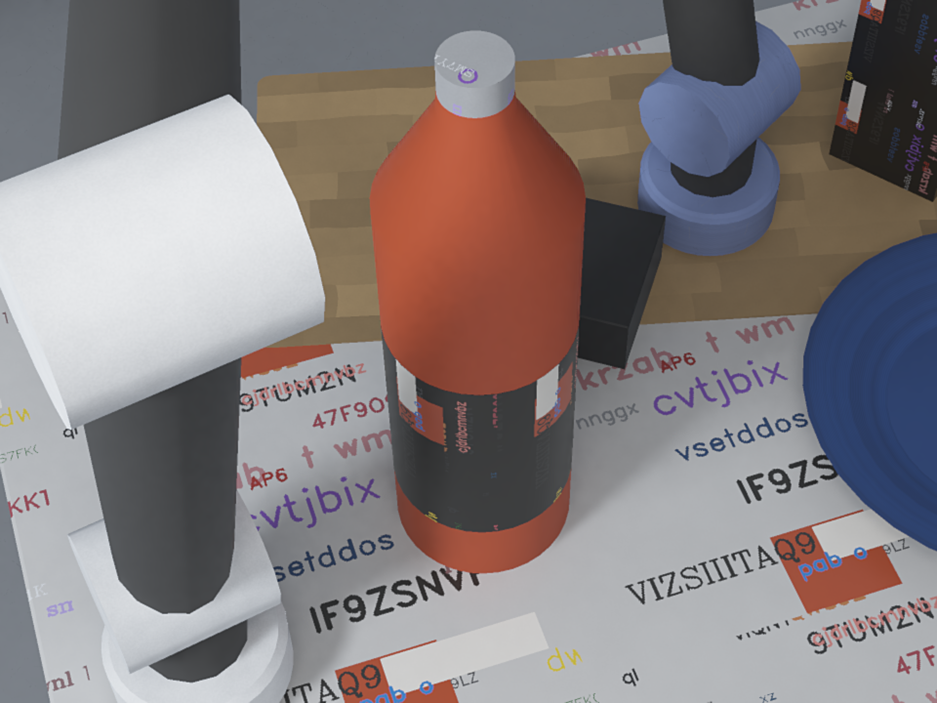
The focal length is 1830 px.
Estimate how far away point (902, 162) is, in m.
1.034
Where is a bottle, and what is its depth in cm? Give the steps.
Location: (479, 314)
Endpoints: (379, 302), (579, 302)
Apparent size = 579 - 379 = 200 px
Physical size ~ 8.4 cm
Depth = focal length * physical size / apparent size = 1830 * 8.4 / 200 = 76.9 cm
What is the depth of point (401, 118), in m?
1.089
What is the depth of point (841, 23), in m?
1.132
